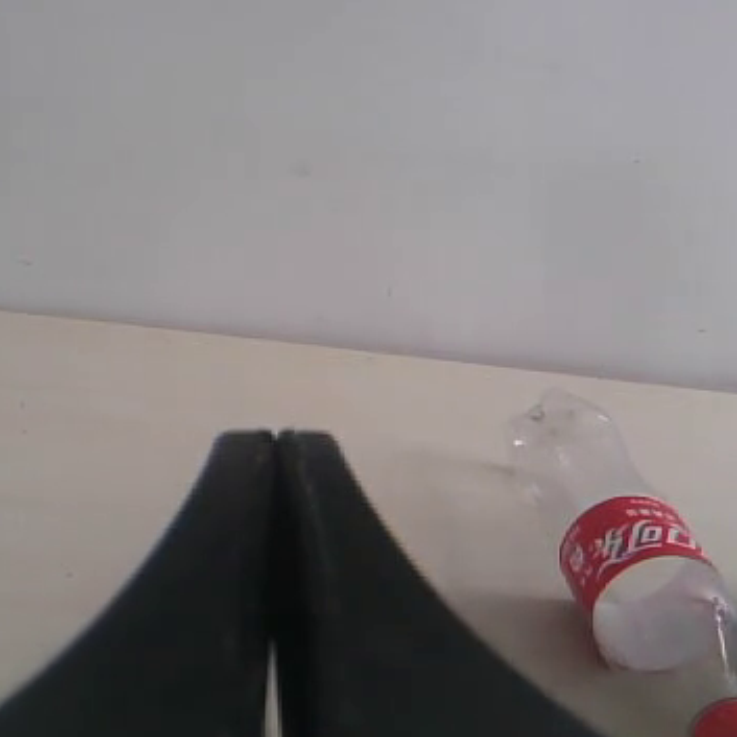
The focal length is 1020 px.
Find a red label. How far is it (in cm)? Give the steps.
Position in the image: (627, 531)
Opposite edges: (562, 570), (683, 520)
Apparent span = √((683 - 562)² + (570 - 520)²) = 131 px
Real span ≈ 5.9 cm
Distance = focal length · real span / apparent span = 1020 · 5.9 / 131 = 45.9 cm
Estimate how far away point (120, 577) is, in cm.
46.2
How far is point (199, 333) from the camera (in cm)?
69.9
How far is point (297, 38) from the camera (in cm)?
64.2
